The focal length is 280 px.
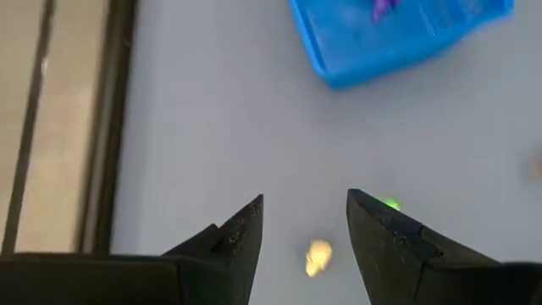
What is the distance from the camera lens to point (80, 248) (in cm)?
21.8

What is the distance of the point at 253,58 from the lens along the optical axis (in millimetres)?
234

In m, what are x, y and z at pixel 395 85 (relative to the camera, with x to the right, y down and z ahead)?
(0.091, -0.052, 0.205)

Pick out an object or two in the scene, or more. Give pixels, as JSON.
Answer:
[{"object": "purple trinket", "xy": [383, 8]}]

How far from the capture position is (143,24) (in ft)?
0.868

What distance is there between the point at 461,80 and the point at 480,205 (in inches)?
3.49

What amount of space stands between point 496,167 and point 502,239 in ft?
0.152

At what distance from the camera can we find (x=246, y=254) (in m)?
0.072

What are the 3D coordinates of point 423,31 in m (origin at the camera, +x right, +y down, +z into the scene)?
(0.114, -0.094, 0.207)

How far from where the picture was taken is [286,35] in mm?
232

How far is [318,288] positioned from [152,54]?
0.806 ft

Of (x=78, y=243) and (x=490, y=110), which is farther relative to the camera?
(x=78, y=243)

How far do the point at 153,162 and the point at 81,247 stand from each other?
0.087m

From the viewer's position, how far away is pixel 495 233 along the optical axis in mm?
175

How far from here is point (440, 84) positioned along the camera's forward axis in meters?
0.199

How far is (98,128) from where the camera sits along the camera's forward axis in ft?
0.768

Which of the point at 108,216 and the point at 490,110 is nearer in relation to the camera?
the point at 490,110
